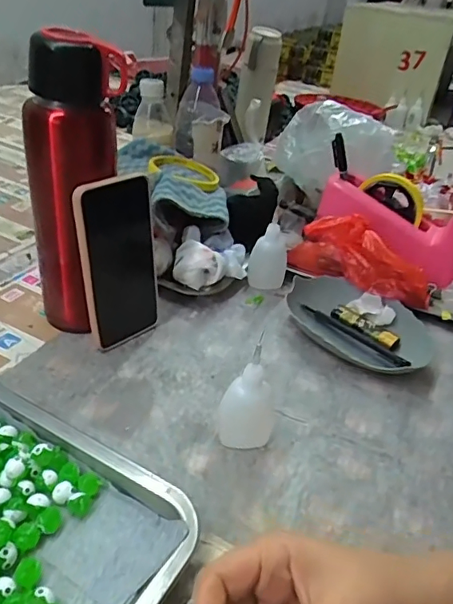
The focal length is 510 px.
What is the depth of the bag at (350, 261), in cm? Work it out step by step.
Edge pixels: (288, 252), (429, 297)
Physical size ≈ 17.5 cm
Size in the image = √((429 - 288)² + (297 - 252)²) = 148 px
Depth = focal length · physical size / size in the image = 510 · 17.5 / 148 = 60.3 cm
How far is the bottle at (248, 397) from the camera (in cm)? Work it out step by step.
Edge pixels: (263, 331), (263, 447)
Physical size ≈ 9.4 cm
Size in the image = 447 - 331 = 116 px
Depth = focal length · physical size / size in the image = 510 · 9.4 / 116 = 41.3 cm
